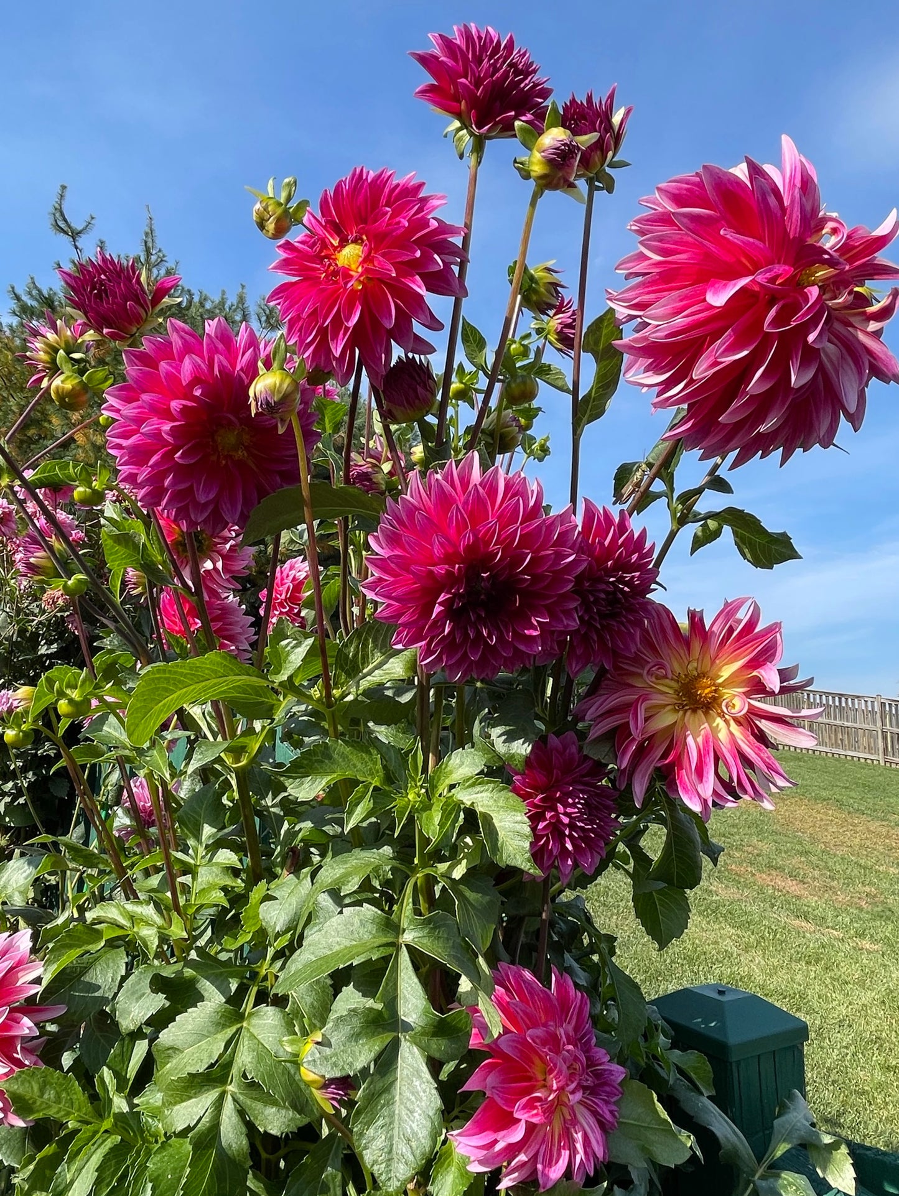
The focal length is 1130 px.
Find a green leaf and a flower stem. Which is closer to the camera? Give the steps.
Green leaf: pixel (194, 690), depth ≈ 76.4 cm
Flower stem: pixel (580, 336), depth ≈ 87.2 cm
Depths: 76.4 < 87.2
Closer: green leaf
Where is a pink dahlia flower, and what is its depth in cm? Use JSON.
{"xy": [702, 708], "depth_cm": 80.5}
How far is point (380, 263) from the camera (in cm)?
77.7
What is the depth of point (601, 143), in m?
0.865
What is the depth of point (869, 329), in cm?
69.3
